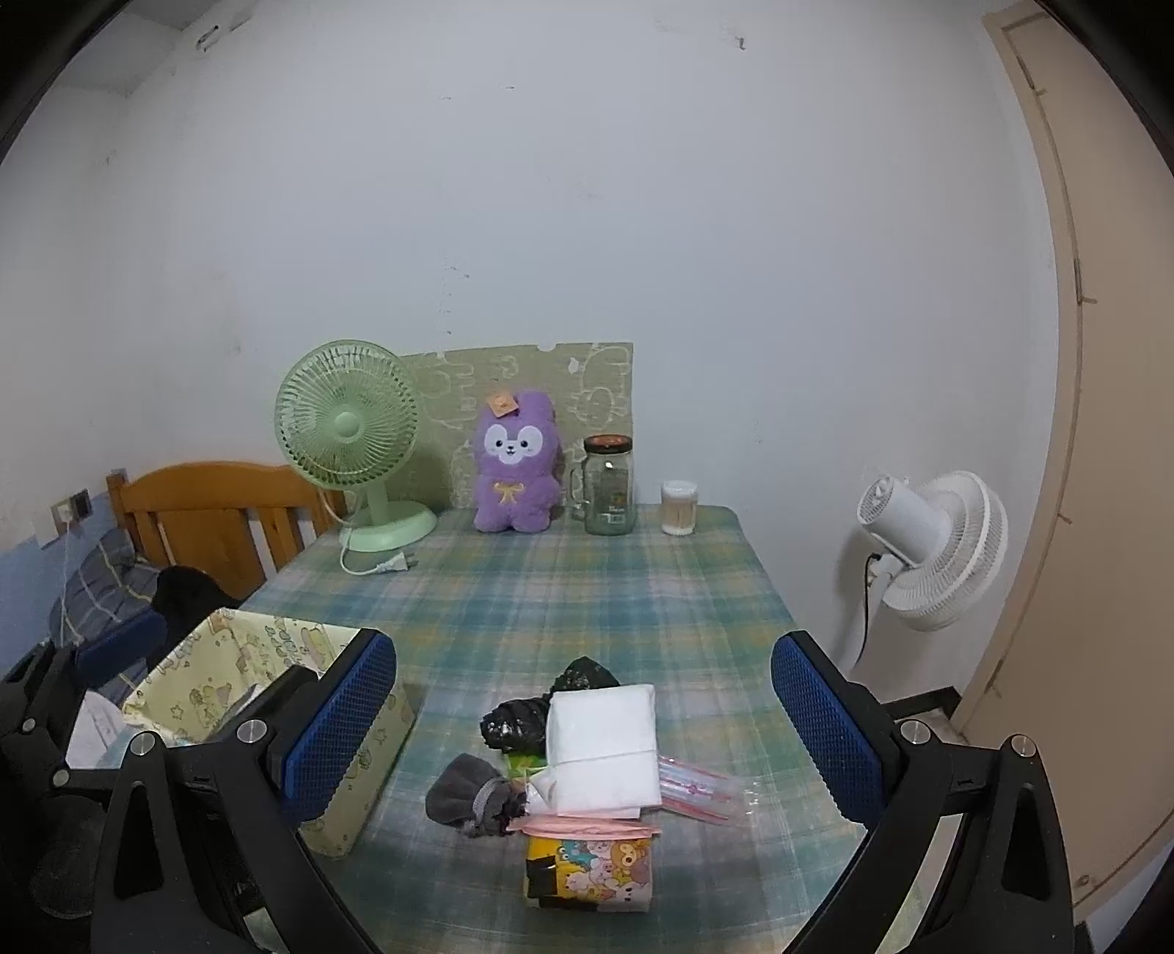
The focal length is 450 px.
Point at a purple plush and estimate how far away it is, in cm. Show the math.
Position in the image: (515, 448)
Edge pixels: (476, 462), (555, 461)
Span in the image = √((555 − 476)² + (462 − 461)²) = 79 px
True span ≈ 12.2 cm
Distance = focal length × true span / span in the image = 450 × 12.2 / 79 = 69.5 cm
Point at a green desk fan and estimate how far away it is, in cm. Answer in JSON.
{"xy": [348, 402], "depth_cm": 53.3}
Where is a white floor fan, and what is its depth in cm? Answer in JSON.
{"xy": [943, 531], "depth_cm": 55.9}
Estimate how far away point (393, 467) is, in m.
0.61
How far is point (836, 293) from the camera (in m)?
0.63
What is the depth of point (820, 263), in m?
0.61
